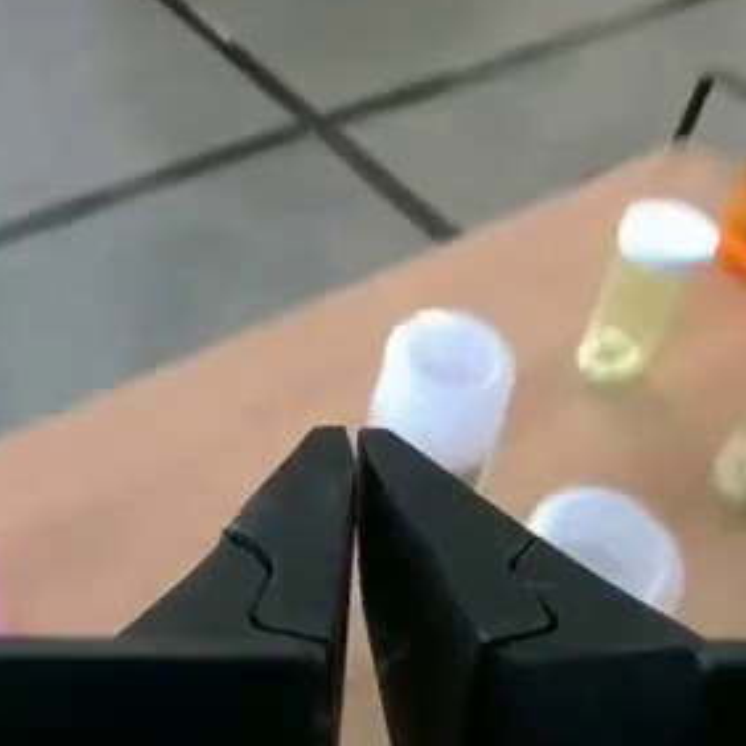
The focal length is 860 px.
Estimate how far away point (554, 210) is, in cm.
34.0
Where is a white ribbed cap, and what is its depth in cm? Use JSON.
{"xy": [667, 234], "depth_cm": 24.0}
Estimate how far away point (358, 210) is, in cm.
185.5
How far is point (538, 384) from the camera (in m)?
0.277
